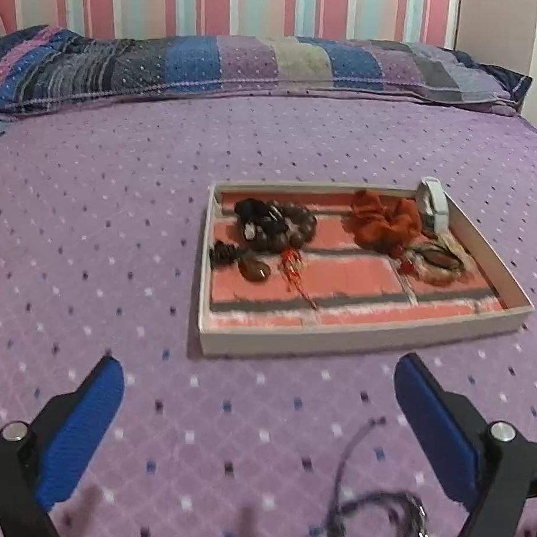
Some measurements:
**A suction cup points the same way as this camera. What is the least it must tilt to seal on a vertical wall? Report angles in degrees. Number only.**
41

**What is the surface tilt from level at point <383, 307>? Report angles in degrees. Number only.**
2

